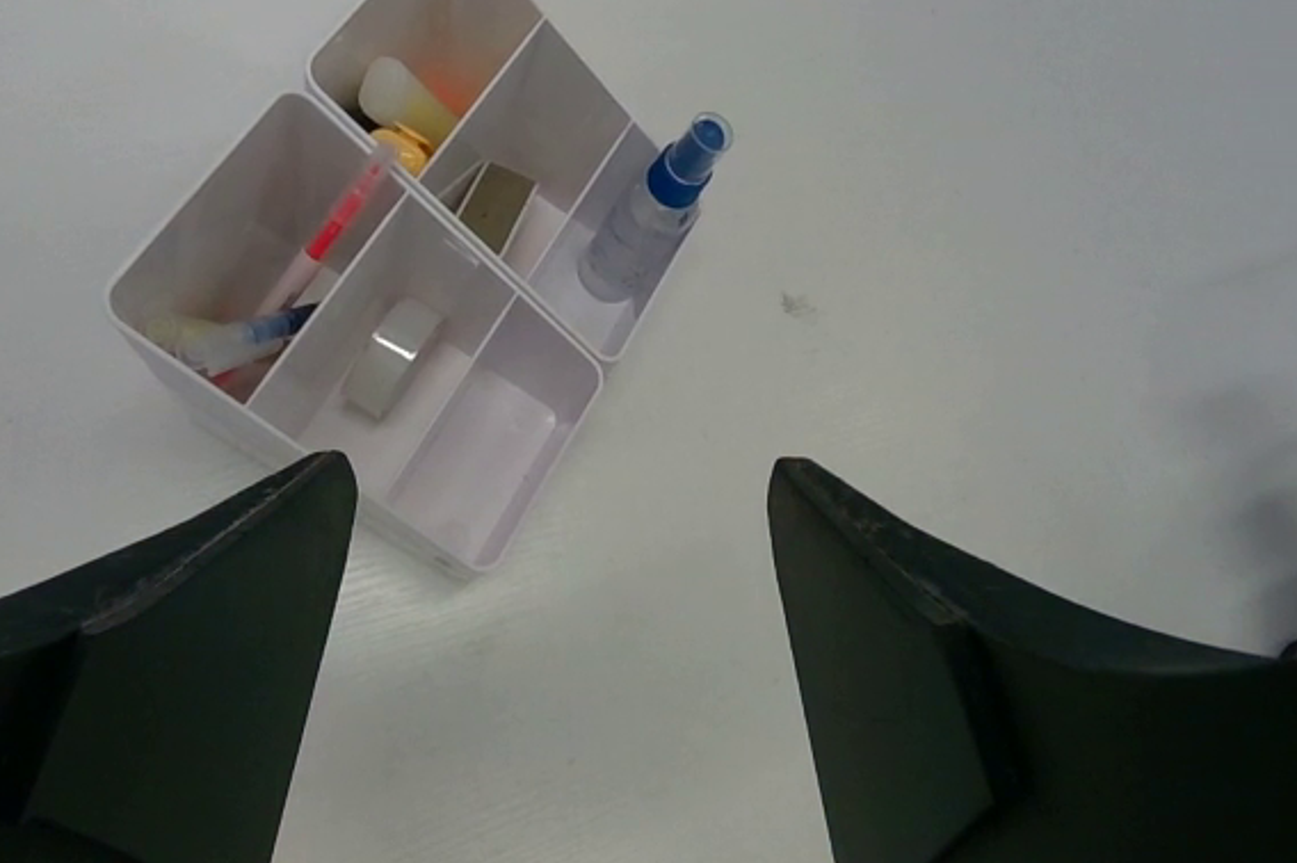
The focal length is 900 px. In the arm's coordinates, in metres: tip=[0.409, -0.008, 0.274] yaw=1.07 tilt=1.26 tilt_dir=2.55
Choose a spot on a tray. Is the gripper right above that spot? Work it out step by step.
Tray: pixel (215, 190)
Going straight down, the gripper lands at: (418, 614)
Error right in the picture ≈ -0.084 m
Error up in the picture ≈ 0.111 m
Picture right, in the arm's axes = (cos(yaw), sin(yaw)) = (cos(1.07), sin(1.07)) = (0.480, 0.877)
Picture up, in the arm's axes = (-sin(yaw), cos(yaw)) = (-0.877, 0.480)
Move = error right × picture right + error up × picture up = -0.084 × (0.480, 0.877) + 0.111 × (-0.877, 0.480) = (-0.138, -0.020) m
Goal = tip + move = (0.409, -0.008) + (-0.138, -0.020) = (0.271, -0.028) m
Distance to move = √((-0.138)² + (-0.020)²) = 0.139 m
Lined up (within 0.02 m)? 0.139 ≥ 0.02, so no
